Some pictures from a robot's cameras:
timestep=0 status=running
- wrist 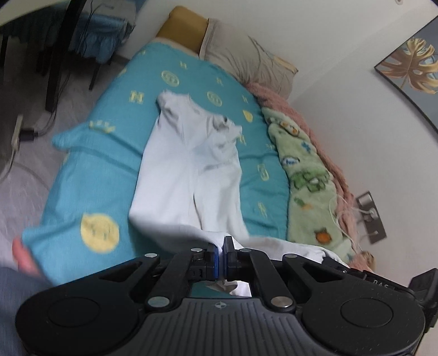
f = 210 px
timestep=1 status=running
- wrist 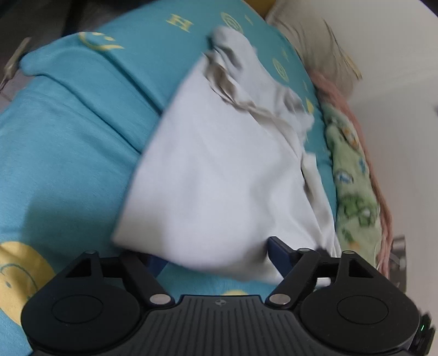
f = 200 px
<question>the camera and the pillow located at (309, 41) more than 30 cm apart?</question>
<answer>Yes</answer>
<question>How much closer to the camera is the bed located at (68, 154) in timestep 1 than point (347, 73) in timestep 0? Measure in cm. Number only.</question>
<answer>103.9</answer>
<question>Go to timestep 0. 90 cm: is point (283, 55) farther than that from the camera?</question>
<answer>Yes</answer>
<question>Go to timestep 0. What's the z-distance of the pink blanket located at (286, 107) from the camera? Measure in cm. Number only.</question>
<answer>104.6</answer>
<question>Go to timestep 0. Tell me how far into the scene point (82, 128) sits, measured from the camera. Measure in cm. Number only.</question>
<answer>39.3</answer>
